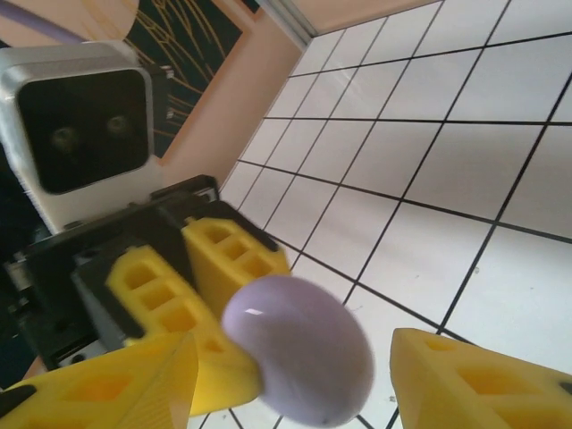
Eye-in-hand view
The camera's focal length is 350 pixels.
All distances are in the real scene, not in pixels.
- Compute the norm of the vector from the point at (545,187) to the point at (559,257). Answer in a sentence.
- Going straight from the point at (545,187) to the point at (559,257) covers 62 mm.
- Compute the norm of the vector from the point at (89,333) to the point at (353,123). Answer in a sentence.
- Going straight from the point at (89,333) to the point at (353,123) covers 433 mm.
- Compute the norm of the vector from the point at (299,213) to the point at (419,268). Answer in a sentence.
- Going straight from the point at (299,213) to the point at (419,268) covers 201 mm.
- If I'm looking through this camera, how far away is the point at (89,333)? Answer in a sentence.
- The range from the camera to the point at (89,333) is 146 mm.
- How far from the camera would you say the point at (419,268) is? Answer in a sentence.
- Relative to the camera, the point at (419,268) sits at a depth of 325 mm.
- Camera distance of the point at (353,123)? Answer in a sentence.
- The camera sees the point at (353,123) at a depth of 497 mm.
